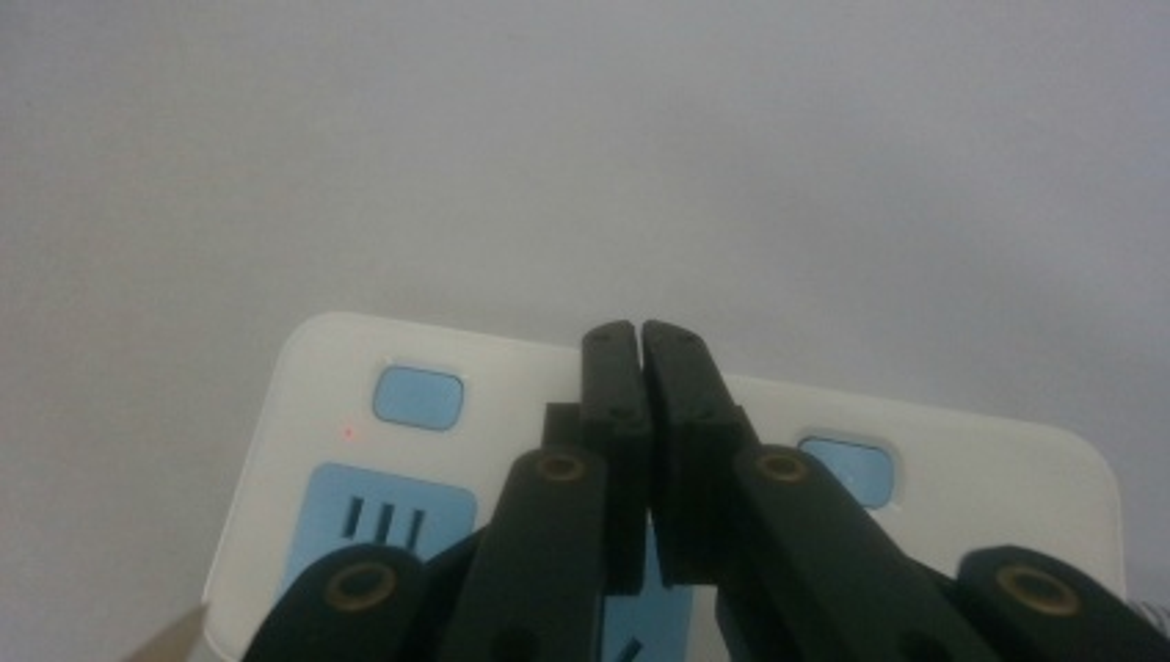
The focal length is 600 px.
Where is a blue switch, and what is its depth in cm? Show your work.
Position in the image: (418, 398)
Opposite edges: (376, 391), (461, 405)
Span in pixels = sqrt((461 - 376)^2 + (405 - 391)^2) = 86 px
True span ≈ 1.8 cm
Distance = focal length * true span / span in pixels = 600 * 1.8 / 86 = 12.6 cm
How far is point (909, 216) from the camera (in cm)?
15.9
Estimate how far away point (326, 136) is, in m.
0.174
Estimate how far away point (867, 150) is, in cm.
16.5
